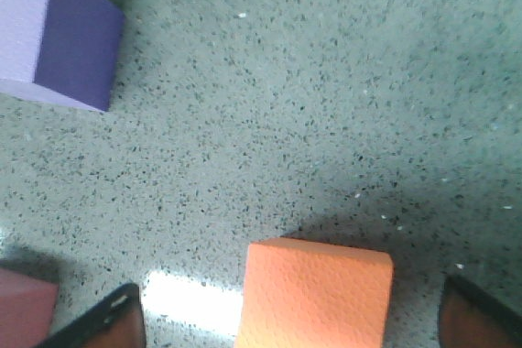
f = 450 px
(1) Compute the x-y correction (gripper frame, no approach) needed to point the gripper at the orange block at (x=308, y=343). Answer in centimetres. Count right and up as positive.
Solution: (0.4, -4.9)
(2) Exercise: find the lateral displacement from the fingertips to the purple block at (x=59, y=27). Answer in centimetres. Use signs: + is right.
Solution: -11.5
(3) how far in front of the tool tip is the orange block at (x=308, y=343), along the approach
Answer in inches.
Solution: 1.9
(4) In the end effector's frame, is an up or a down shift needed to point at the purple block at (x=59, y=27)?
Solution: up
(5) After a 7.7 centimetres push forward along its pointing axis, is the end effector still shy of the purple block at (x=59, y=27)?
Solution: yes
